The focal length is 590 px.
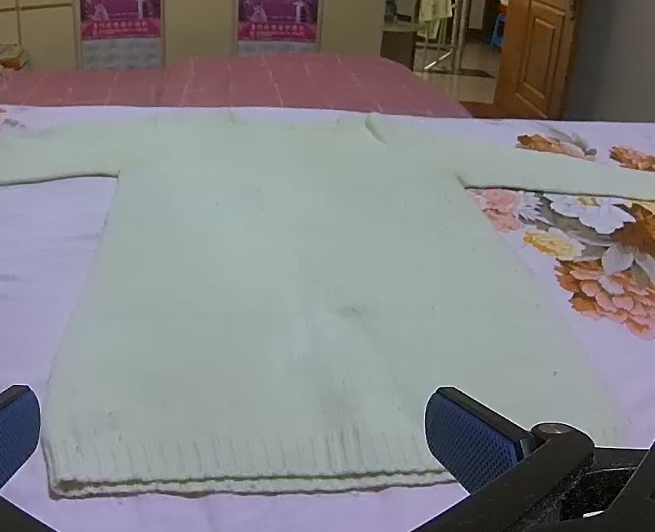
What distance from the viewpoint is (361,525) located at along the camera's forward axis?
0.275 metres

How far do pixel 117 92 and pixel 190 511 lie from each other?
1873 mm

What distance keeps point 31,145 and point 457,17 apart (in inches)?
184.47

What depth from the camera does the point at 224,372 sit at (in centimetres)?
36.0

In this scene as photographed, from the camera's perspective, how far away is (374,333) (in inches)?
16.13

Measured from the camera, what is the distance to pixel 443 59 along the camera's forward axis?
4.733m

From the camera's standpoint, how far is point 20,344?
1.158ft

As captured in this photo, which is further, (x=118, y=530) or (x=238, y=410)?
(x=238, y=410)

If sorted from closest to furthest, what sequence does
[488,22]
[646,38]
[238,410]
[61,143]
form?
[238,410], [61,143], [646,38], [488,22]

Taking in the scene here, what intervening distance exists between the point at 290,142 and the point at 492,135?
12.20 inches

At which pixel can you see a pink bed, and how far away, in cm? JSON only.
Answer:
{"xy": [235, 77], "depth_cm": 195.9}

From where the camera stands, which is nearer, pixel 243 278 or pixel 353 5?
pixel 243 278

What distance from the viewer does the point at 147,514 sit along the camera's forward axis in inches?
10.31

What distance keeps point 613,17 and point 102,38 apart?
2.745 m

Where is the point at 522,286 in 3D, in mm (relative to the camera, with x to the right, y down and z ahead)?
(166, 17, 482)

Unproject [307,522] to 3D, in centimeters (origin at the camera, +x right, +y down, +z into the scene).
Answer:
(-0.7, 12.7, 27.3)

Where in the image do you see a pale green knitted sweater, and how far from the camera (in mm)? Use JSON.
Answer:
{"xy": [298, 274], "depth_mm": 462}

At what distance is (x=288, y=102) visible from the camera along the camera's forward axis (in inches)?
68.11

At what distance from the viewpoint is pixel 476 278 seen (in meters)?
0.483
